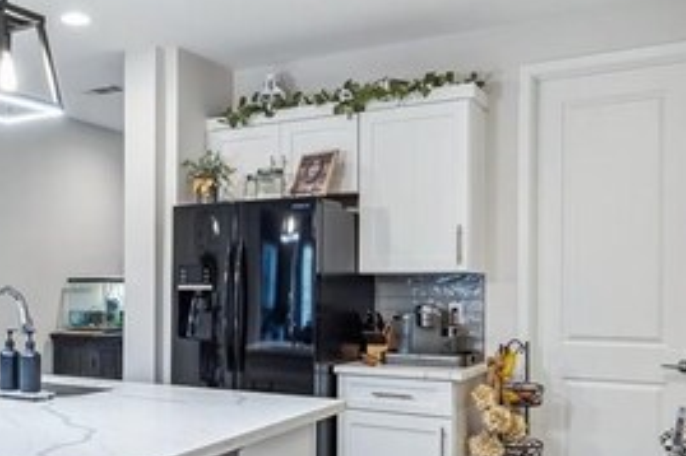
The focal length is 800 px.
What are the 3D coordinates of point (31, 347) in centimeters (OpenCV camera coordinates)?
(-113, 43, 274)

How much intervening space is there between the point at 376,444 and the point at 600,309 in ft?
4.33

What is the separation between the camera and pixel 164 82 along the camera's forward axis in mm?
4617

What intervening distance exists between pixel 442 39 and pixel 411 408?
2047 mm

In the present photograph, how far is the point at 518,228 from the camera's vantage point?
4.44 metres

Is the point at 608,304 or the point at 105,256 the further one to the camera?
the point at 105,256

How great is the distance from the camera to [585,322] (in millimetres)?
4324

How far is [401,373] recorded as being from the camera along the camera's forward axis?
401 centimetres

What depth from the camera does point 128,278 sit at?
15.0 feet

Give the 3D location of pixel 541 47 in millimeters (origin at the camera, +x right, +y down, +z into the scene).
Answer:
(982, -912, 4465)

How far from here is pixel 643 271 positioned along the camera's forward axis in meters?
4.24

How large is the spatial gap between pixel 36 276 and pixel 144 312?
1769 mm

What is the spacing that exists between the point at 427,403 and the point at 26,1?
8.99ft

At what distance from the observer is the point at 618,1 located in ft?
14.0

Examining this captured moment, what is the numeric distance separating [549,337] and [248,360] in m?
1.57

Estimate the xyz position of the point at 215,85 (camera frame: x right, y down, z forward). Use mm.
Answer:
(-808, -875, 4982)

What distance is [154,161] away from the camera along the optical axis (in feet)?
15.0

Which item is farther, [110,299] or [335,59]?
[110,299]

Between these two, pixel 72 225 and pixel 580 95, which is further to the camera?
pixel 72 225

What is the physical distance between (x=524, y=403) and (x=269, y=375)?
4.19 ft

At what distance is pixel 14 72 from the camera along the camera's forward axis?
228 cm
